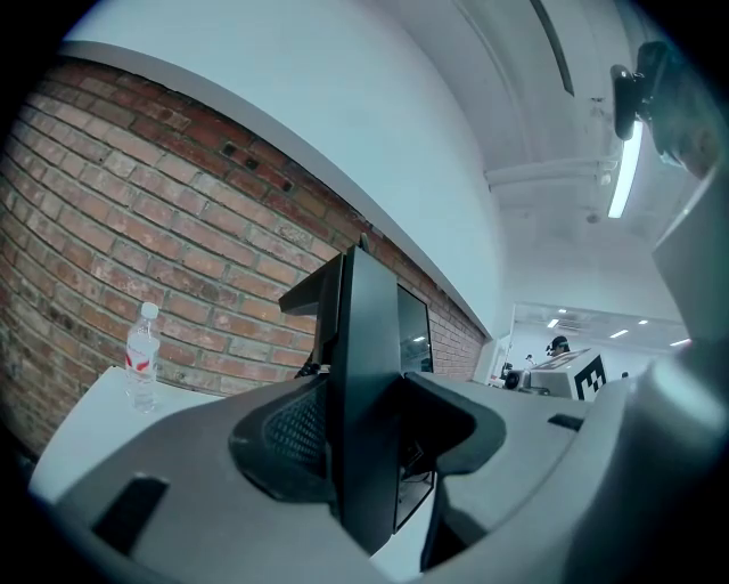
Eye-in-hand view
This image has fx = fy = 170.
**Question:** Estimate depth: the spot at column 489, row 177. Give it in cm.
**Answer:** 138.1 cm

**Question:** I need to know which is nearer the camera, the spot at column 461, row 256 or the spot at column 396, row 179.
**Answer:** The spot at column 396, row 179

**Question:** Need the closer of the spot at column 365, row 132 and the spot at column 512, row 280 to the camera.
**Answer:** The spot at column 365, row 132

**Question:** What's the camera depth reading for the spot at column 304, row 356? Give it in cm.
**Answer:** 52.5 cm

